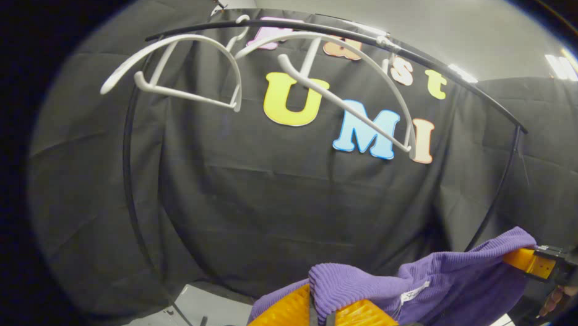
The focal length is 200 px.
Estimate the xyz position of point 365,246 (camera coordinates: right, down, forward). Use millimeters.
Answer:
(476, 598, 1080)

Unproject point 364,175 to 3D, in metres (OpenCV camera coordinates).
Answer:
(0.417, 0.076, 1.040)

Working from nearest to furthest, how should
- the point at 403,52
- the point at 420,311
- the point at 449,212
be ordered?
the point at 420,311 < the point at 403,52 < the point at 449,212

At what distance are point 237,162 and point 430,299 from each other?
97.3cm

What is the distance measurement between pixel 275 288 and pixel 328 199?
0.745 metres

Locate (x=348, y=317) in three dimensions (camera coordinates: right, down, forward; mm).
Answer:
(29, 94, 71)

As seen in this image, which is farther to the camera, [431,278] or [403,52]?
[403,52]

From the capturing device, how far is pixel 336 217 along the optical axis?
1036mm

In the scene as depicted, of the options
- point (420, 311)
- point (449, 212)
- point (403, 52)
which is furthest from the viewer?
point (449, 212)

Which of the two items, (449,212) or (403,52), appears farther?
(449,212)

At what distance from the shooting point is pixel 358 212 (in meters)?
1.049

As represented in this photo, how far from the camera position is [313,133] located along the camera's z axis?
1016mm

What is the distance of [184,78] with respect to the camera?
90.3 centimetres

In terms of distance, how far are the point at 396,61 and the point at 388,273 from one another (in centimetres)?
177.6

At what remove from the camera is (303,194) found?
101.9cm

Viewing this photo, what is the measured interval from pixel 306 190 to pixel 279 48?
0.936 meters

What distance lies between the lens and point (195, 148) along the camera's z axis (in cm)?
95.9

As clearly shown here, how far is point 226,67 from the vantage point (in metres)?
0.937

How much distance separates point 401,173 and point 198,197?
1.185 meters

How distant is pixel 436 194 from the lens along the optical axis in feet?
3.425

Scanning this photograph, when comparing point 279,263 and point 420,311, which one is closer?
point 420,311

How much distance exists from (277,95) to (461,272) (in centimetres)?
106.0

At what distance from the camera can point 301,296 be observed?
98mm
